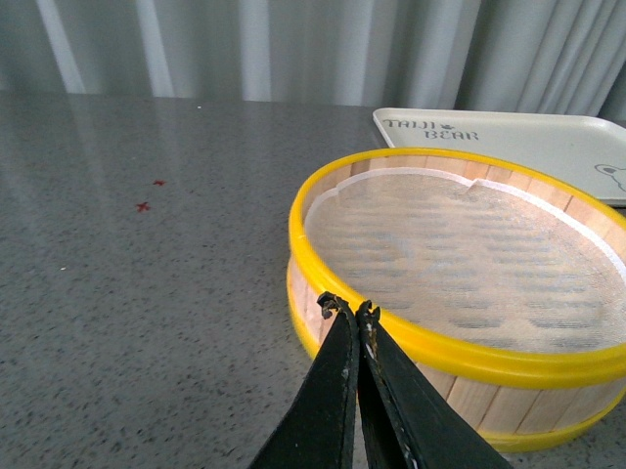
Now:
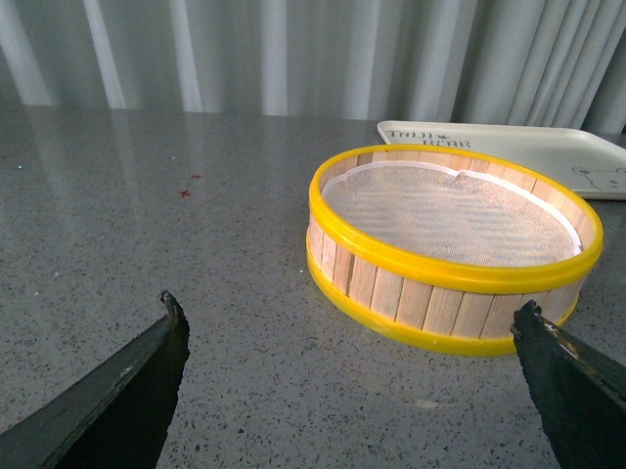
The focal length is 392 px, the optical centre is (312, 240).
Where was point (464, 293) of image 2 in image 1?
[499, 388]
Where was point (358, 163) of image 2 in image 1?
[352, 173]
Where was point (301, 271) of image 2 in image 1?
[281, 319]
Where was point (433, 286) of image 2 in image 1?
[457, 377]
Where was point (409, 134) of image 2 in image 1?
[409, 123]
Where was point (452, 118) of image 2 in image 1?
[456, 103]
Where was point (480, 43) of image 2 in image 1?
[490, 18]
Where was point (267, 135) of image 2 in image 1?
[247, 126]
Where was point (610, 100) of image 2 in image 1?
out of view
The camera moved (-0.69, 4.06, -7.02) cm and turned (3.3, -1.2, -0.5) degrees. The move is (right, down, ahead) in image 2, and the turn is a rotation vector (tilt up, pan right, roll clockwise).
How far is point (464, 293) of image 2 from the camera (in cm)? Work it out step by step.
Same point in image 1: (499, 388)
Lens distortion: small
Corrected for the turn = (499, 388) rotated by (-3.3, 1.2, 0.5) degrees = (512, 418)
Shift in y = 418 − 293 = 125 px
Pixels from centre = 418 − 240 = 178 px
Depth = (focal length × move down − pixels from centre × move ahead) ÷ shift = (392 × 4.06 − 178 × (-7.02)) ÷ 125 = (1591.52 − (-1249.56)) ÷ 125 = 2841.08 ÷ 125 = 22.7 cm
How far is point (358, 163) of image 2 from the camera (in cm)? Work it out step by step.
Same point in image 1: (352, 173)
Lens distortion: small
Corrected for the turn = (352, 173) rotated by (-3.3, 1.2, 0.5) degrees = (360, 196)
Shift in y = 196 − 163 = 33 px
Pixels from centre = 196 − 240 = -44 px
Depth = (focal length × move down − pixels from centre × move ahead) ÷ shift = (392 × 4.06 − (-44) × (-7.02)) ÷ 33 = (1591.52 − 308.88) ÷ 33 = 1282.64 ÷ 33 = 38.9 cm
